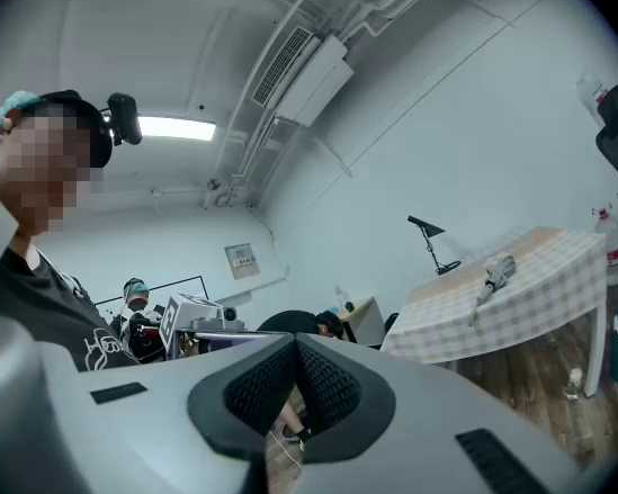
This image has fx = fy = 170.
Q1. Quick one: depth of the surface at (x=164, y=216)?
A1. About 2.07 meters.

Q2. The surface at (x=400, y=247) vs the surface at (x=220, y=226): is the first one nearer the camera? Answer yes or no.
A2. yes

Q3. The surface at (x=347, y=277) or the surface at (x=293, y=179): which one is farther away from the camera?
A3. The more distant is the surface at (x=293, y=179).

